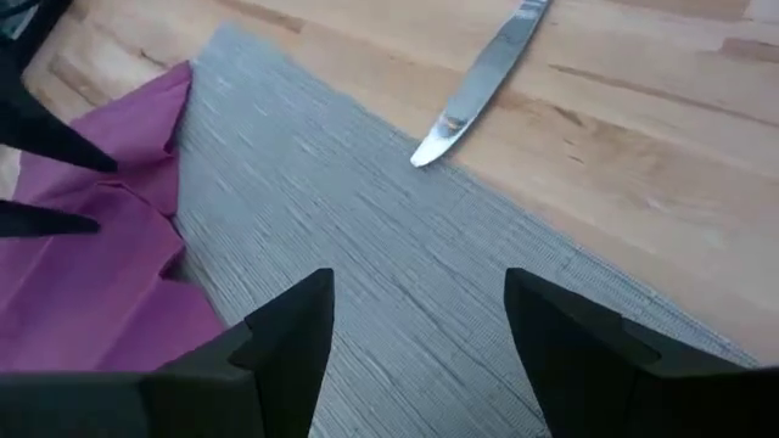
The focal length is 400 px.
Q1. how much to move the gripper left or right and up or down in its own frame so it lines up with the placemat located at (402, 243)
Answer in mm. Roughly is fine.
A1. Left 4 mm; down 24 mm.

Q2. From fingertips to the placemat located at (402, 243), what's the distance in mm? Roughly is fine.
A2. Approx. 86 mm.

